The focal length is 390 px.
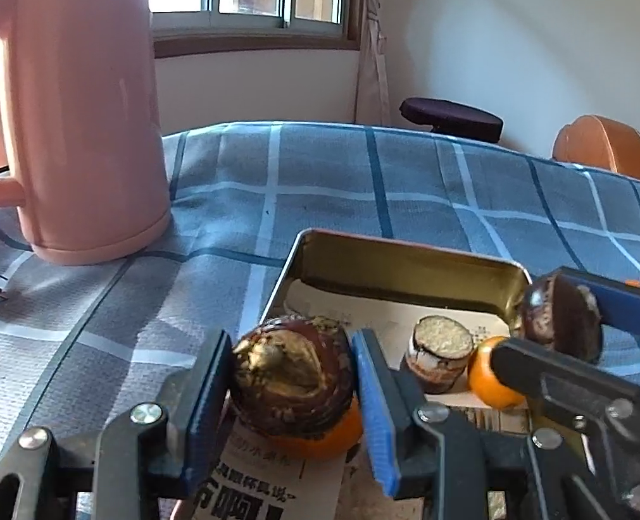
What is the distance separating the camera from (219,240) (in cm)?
30.0

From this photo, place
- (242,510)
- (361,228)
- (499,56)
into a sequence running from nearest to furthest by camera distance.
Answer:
(242,510), (361,228), (499,56)

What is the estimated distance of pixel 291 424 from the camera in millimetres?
100

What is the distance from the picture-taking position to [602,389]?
83 mm

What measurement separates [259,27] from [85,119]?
1533 mm

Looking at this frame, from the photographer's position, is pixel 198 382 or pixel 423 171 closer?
pixel 198 382

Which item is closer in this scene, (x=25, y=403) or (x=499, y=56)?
(x=25, y=403)

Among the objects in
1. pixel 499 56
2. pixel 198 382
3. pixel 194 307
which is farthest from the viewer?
pixel 499 56

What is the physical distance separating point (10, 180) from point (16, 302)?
91mm

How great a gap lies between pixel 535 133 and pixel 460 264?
2450 millimetres

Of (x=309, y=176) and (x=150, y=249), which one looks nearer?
(x=150, y=249)

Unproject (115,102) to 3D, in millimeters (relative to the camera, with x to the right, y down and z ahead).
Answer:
(-147, -114, 235)

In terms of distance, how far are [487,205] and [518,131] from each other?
2271mm

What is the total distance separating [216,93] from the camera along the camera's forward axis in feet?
4.213

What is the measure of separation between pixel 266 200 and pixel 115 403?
0.232m

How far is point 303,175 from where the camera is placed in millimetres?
369

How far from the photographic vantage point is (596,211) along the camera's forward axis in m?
0.402

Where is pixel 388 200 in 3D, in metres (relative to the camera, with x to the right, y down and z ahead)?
(0.065, -0.056, 0.360)

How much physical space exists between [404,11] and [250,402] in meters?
2.713

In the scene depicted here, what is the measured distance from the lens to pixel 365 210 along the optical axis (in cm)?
35.3

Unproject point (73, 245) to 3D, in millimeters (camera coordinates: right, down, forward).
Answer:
(-186, -10, 251)

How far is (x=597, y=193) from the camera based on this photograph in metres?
0.411

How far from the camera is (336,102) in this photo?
2.122 m
